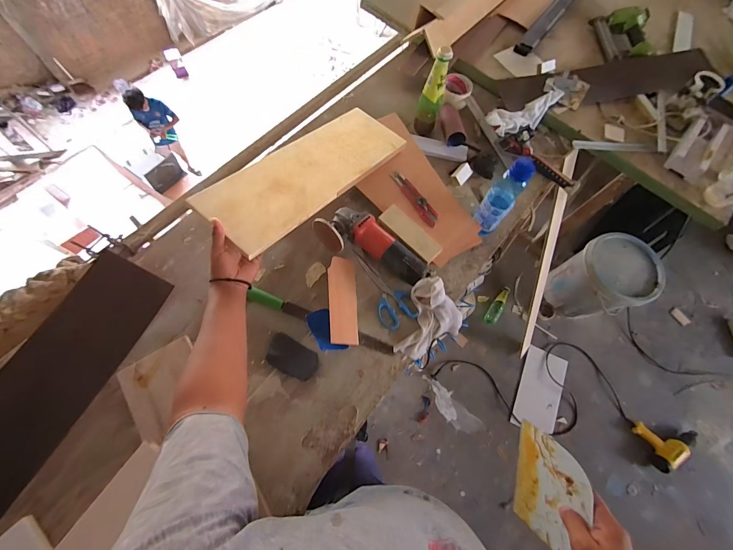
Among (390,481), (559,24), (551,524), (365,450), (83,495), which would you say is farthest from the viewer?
(390,481)

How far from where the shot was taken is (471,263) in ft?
2.43

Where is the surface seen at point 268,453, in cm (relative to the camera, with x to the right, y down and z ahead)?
(-18.0, 32.5, 58.0)

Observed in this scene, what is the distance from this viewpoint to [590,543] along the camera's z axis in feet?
1.20

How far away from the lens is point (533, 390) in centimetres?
145.8

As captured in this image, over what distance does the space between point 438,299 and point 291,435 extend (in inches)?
15.20

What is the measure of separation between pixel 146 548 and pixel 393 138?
78.2 cm

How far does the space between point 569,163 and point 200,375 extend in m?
1.02

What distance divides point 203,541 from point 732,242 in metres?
2.68

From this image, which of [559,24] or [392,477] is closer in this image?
[559,24]

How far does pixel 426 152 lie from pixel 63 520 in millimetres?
1023

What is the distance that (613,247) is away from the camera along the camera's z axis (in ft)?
4.28

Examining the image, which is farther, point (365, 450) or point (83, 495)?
point (365, 450)

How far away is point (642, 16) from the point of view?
99.5cm

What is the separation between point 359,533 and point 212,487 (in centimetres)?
13.0

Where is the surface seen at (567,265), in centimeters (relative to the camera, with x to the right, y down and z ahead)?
(90.3, -4.1, 142.4)

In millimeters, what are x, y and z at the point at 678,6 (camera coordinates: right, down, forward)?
(1112, -957, 1132)

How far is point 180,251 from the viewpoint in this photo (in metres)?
0.71

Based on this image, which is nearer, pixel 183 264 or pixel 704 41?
pixel 183 264

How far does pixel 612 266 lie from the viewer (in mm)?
1298

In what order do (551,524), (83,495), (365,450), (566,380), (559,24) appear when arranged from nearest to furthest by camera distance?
(551,524)
(83,495)
(365,450)
(559,24)
(566,380)

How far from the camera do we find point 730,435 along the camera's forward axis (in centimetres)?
145.9

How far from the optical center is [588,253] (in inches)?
51.65
